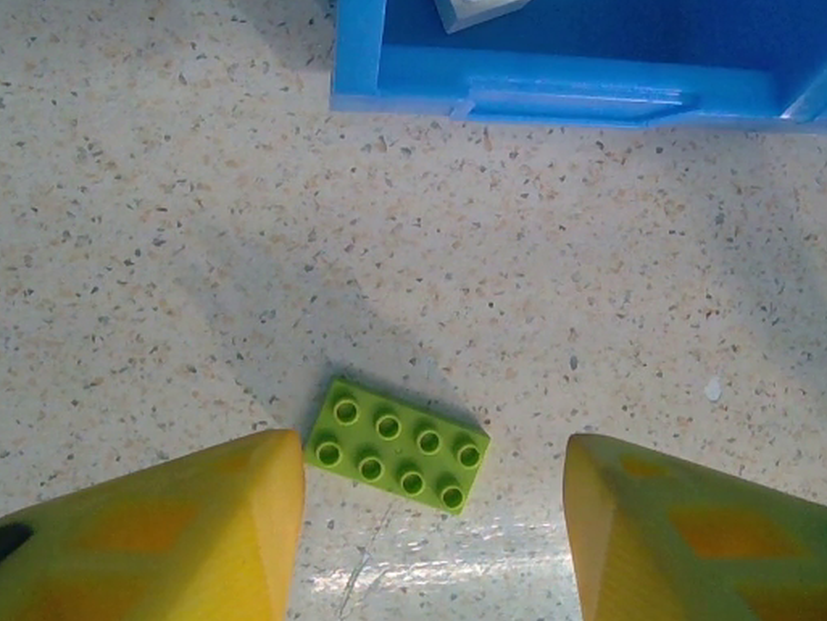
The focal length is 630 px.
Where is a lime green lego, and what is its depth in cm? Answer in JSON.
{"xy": [400, 444], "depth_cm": 22.7}
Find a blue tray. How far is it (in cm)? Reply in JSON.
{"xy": [555, 108], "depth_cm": 20.1}
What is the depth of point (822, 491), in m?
0.269
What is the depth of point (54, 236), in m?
0.214
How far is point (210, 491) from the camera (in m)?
0.071
